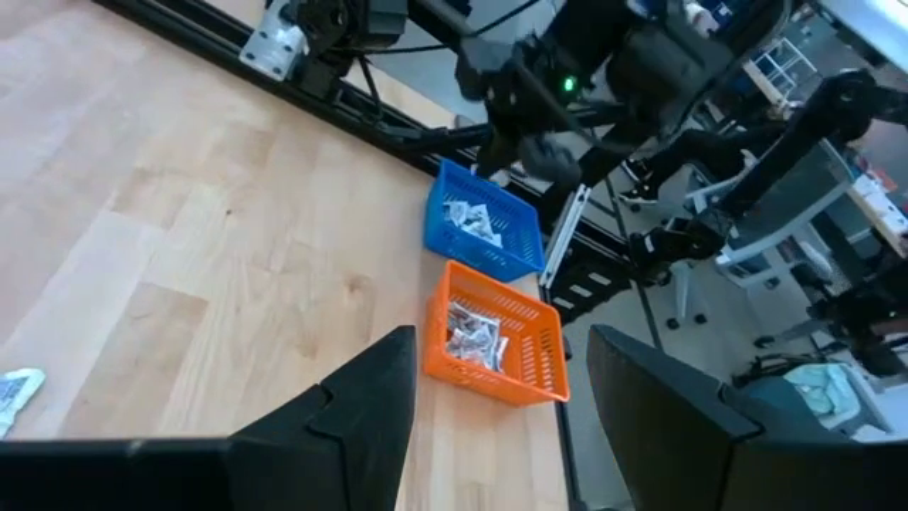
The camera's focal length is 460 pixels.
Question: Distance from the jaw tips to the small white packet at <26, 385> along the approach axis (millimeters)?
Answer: 128

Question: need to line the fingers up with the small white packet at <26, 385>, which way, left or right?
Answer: left

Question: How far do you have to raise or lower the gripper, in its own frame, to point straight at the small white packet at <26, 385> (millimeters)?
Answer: down by 104

